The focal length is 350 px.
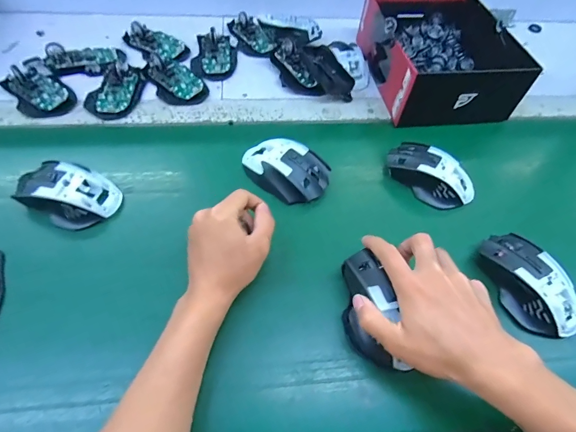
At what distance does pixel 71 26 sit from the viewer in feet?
2.001

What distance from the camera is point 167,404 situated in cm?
26.0

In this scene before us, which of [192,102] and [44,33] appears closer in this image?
[192,102]

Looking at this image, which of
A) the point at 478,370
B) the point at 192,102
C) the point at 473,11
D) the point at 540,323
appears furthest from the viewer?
the point at 473,11

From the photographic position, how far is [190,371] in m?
0.285

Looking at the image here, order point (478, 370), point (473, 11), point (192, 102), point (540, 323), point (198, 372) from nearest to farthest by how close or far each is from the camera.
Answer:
point (478, 370)
point (198, 372)
point (540, 323)
point (192, 102)
point (473, 11)

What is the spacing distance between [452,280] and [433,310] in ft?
0.119

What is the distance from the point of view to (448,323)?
11.01 inches

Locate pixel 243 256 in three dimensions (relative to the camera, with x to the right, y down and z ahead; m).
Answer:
(-0.041, 0.038, 0.324)

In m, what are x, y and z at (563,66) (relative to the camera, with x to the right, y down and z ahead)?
(0.617, -0.334, 0.787)

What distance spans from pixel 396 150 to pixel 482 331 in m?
0.270

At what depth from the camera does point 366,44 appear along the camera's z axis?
0.616 metres

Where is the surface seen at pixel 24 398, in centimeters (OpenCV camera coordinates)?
(-22.8, 15.8, 30.3)

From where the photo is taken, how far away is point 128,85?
530 millimetres

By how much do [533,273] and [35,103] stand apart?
0.654 meters

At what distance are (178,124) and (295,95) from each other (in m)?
0.184

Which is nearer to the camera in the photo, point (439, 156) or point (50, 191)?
point (50, 191)

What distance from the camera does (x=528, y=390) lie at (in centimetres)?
25.2

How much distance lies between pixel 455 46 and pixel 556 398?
0.570 metres

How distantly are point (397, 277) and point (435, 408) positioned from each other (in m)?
0.134

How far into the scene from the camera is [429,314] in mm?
287

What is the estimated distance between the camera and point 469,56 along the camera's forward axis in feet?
2.021

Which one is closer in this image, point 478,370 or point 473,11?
point 478,370
